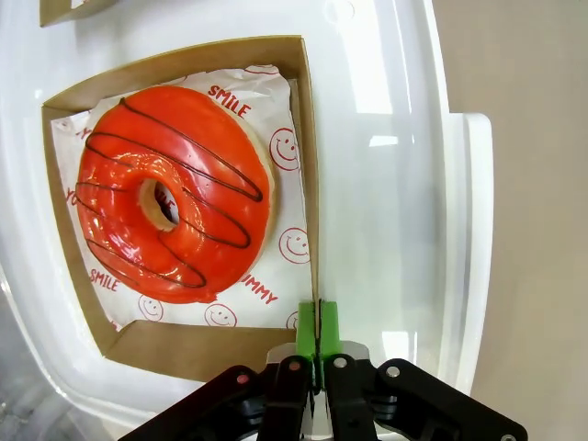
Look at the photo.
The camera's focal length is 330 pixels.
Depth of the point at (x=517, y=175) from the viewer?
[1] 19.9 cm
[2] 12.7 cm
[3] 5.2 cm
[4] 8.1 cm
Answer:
2
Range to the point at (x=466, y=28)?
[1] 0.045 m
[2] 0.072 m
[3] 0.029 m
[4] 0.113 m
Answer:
4
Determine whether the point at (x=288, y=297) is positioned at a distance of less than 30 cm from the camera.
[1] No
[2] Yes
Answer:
2
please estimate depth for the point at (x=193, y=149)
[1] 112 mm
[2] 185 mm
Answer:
1
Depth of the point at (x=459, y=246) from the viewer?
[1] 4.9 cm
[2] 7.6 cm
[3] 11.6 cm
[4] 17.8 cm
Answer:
3
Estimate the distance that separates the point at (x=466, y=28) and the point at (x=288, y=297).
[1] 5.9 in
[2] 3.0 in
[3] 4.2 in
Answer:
1
